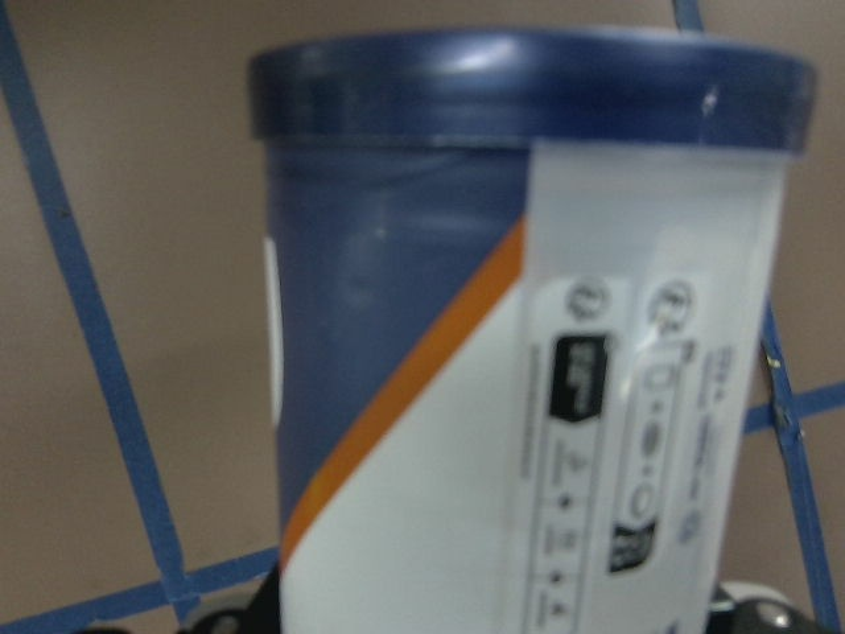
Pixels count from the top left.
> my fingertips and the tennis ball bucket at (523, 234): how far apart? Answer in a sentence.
The distance from the fingertips to the tennis ball bucket at (523, 234) is 4.7 in.
